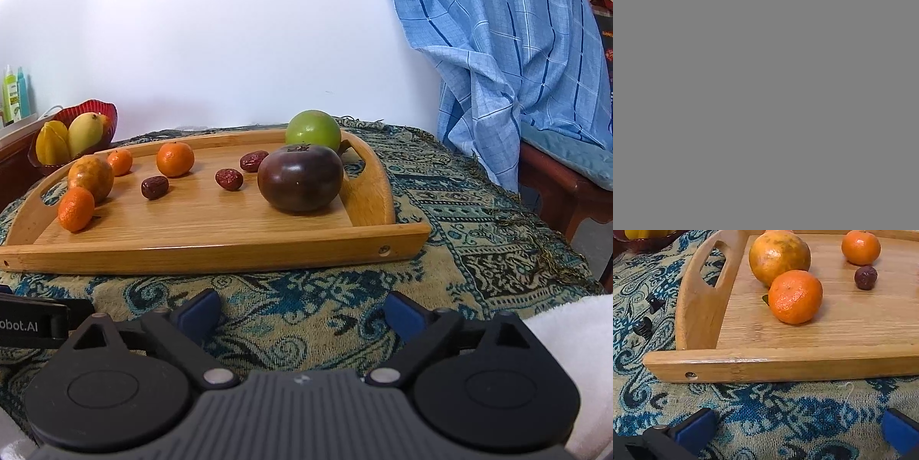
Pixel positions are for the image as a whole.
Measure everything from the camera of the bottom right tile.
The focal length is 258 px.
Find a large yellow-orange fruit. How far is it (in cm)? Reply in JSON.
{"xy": [779, 256], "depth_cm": 19.4}
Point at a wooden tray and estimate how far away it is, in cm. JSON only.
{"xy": [870, 339], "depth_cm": 18.4}
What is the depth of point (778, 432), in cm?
14.2
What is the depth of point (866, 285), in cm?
22.2
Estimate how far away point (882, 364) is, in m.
0.15
